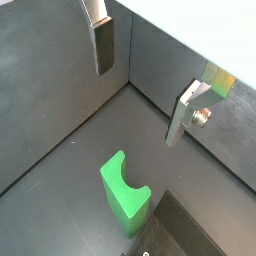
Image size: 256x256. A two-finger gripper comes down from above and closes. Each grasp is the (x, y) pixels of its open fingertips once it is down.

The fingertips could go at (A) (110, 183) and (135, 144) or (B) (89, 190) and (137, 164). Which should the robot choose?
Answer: B

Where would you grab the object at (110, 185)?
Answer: [[103, 209], [136, 172]]

